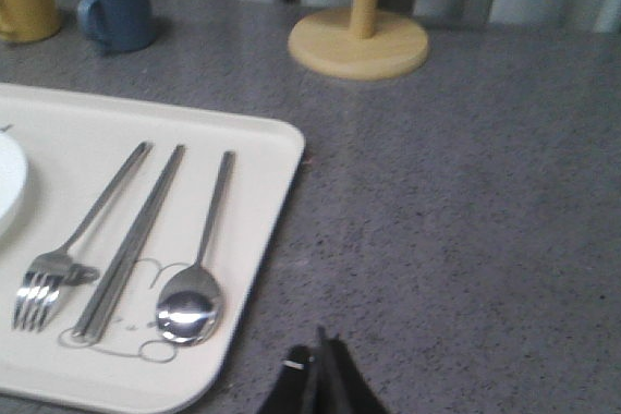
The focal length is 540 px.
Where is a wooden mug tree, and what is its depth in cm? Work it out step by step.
Location: (362, 43)
Edge pixels: (290, 34), (427, 34)
Span in pixels = 427 - 290 = 137 px
Actual span ~ 14.6 cm
Depth = focal length * actual span / span in pixels = 540 * 14.6 / 137 = 57.5 cm
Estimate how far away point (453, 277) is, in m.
0.339
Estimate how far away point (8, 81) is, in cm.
50.7
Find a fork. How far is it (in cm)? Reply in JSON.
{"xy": [52, 269], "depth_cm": 32.5}
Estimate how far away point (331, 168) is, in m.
0.422
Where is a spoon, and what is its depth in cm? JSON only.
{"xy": [190, 300], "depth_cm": 30.7}
